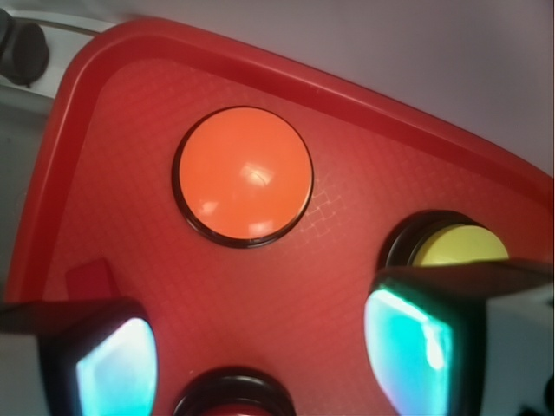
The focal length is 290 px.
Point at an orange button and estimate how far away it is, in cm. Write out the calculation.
Pixel: (244, 177)
Endpoints: (181, 152), (309, 195)
Size in pixels = √((309 - 181)² + (195 - 152)²) = 135 px
True size ≈ 7.3 cm
Distance = focal length × true size / size in pixels = 290 × 7.3 / 135 = 15.7 cm
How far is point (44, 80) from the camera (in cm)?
17.9
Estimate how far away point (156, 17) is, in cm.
16.9
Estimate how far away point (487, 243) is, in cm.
16.9
